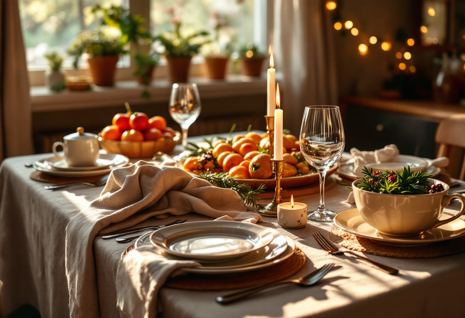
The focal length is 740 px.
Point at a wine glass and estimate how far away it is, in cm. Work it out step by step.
Location: (322, 148)
Edge pixels: (322, 105), (322, 221)
Apparent size = 221 − 105 = 116 px
Actual size ≈ 22.3 cm
Depth = focal length × actual size / apparent size = 740 × 22.3 / 116 = 142.3 cm
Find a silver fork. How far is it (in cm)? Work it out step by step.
Location: (299, 281)
Edge pixels: (217, 300), (333, 265)
Apparent size = √((333 − 217)² + (300 − 265)²) = 121 px
Actual size ≈ 19.0 cm
Depth = focal length × actual size / apparent size = 740 × 19.0 / 121 = 116.2 cm
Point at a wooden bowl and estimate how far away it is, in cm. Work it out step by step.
Location: (140, 146)
Edge pixels: (102, 148), (178, 142)
Apparent size = √((178 − 102)² + (148 − 142)²) = 76 px
Actual size ≈ 21.3 cm
Depth = focal length × actual size / apparent size = 740 × 21.3 / 76 = 207.4 cm
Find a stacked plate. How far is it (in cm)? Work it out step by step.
Location: (221, 246)
Edge pixels: (135, 242), (295, 250)
Apparent size = √((295 − 135)² + (250 − 242)²) = 160 px
Actual size ≈ 27.0 cm
Depth = focal length × actual size / apparent size = 740 × 27.0 / 160 = 124.9 cm
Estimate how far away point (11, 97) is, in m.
2.846
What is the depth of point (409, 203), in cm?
124.7
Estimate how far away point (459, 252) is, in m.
1.258
